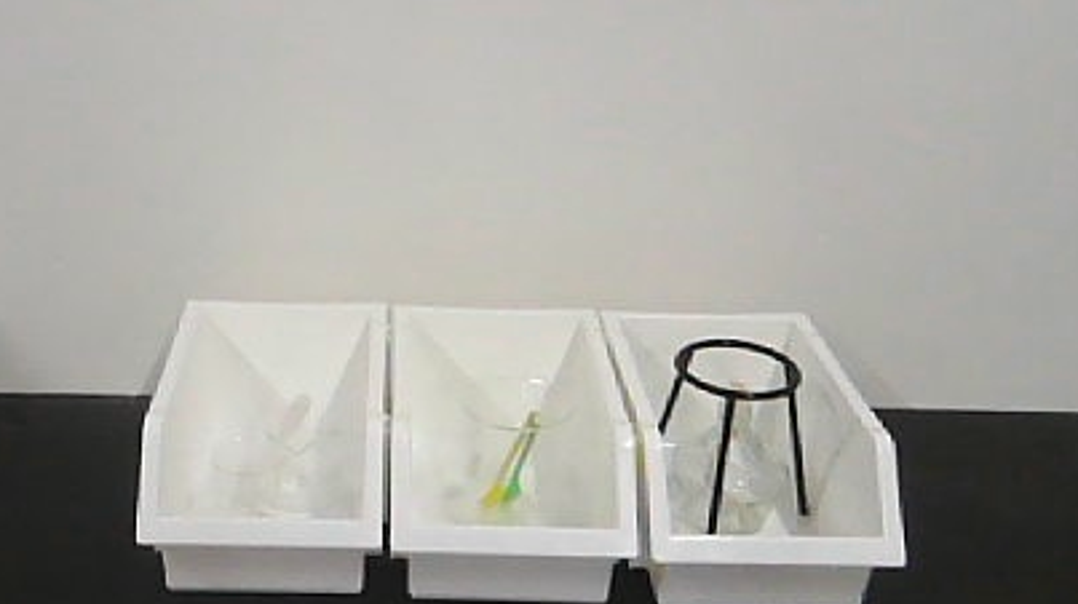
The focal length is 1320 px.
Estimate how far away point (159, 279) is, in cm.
107.5
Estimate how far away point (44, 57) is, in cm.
99.6
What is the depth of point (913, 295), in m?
1.07
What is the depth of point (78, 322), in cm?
108.7
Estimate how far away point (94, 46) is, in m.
0.99
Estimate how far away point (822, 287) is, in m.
1.06
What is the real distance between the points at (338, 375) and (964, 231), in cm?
51.0
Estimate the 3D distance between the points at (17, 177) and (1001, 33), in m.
0.76
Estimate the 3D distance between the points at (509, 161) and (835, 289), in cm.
28.8
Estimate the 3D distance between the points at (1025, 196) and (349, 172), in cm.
52.8
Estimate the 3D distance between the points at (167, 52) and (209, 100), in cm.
4.8
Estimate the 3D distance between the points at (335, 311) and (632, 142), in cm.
26.3
